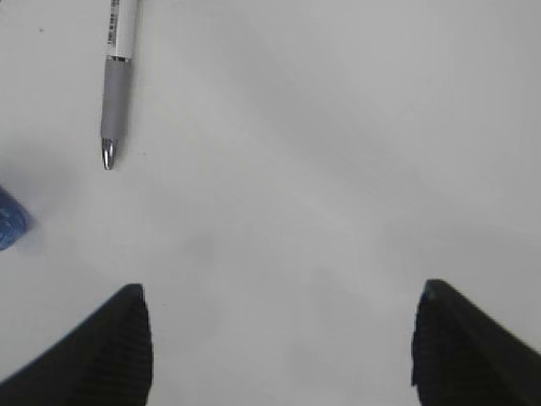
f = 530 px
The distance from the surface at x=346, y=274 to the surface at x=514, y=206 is 9.7 centimeters.
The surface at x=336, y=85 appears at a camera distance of 26.9 centimeters.
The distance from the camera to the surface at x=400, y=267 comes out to 28.9 centimeters.
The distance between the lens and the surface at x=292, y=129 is 27.3 centimeters.
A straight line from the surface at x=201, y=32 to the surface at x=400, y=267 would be 16.2 centimeters long.
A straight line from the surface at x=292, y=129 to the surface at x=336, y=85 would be 3.2 centimeters long.
